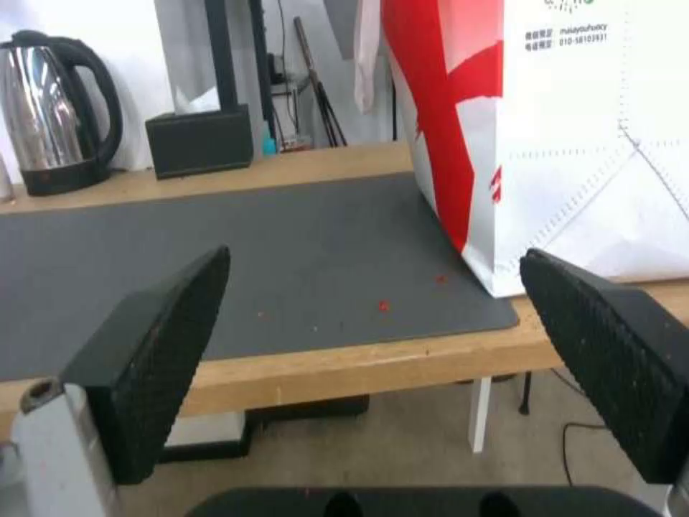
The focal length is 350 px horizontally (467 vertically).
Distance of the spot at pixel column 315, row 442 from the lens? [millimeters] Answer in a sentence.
Along the camera's viewing axis, the spot at pixel column 315, row 442 is 1214mm out.
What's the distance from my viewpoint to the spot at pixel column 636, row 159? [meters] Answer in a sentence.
The distance between the lens and the spot at pixel column 636, row 159 is 0.26m.
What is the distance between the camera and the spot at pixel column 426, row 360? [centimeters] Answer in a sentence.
Seen from the camera, the spot at pixel column 426, row 360 lies at a depth of 25cm.
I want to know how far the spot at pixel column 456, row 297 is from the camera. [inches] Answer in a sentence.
Measured from the camera, the spot at pixel column 456, row 297 is 12in away.
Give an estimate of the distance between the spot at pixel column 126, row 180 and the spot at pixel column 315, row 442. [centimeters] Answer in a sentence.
The straight-line distance between the spot at pixel column 126, row 180 and the spot at pixel column 315, row 442 is 85cm.
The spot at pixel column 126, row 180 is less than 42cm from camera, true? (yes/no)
No
